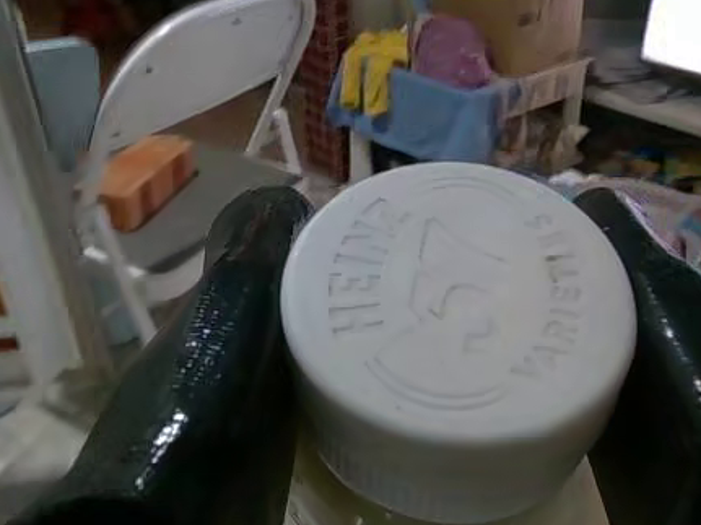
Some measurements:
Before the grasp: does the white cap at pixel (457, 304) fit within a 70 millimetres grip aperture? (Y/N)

Y.

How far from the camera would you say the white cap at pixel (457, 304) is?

The depth is 6.6 centimetres.

